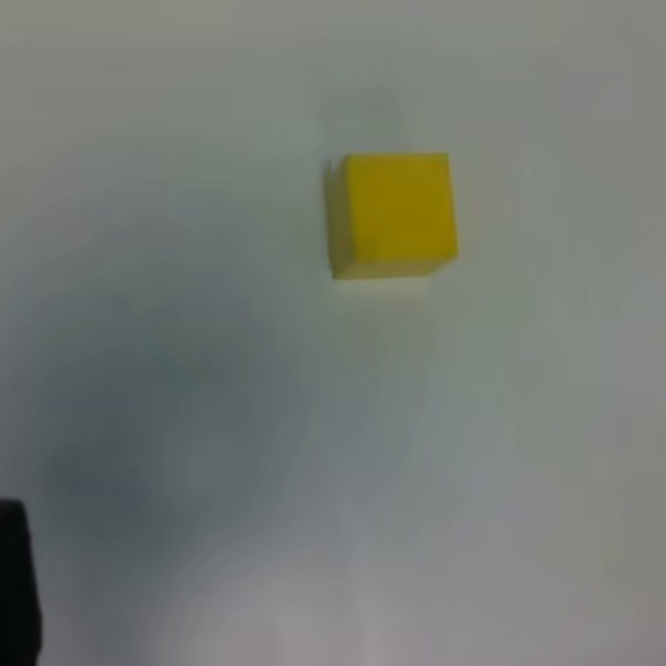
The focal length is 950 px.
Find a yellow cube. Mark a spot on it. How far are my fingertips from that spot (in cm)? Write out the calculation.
Where the fingertips would meet: pixel (366, 530), depth ~ 12.4 cm
Yellow cube: pixel (391, 228), depth ~ 34.4 cm
Ahead = object depth - fingertip depth = 34.4 - 12.4 = 22.0 cm
Right of the fingertips ~ 1.5 cm
Down from the fingertips ~ -5.5 cm
Total distance = sqrt(ahead**2 + right**2 + down**2) = sqrt(22.0**2 + 1.5**2 + (-5.5)**2) = 22.7 cm
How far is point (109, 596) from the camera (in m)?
0.338
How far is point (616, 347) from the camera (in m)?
0.405
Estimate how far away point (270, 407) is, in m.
0.363
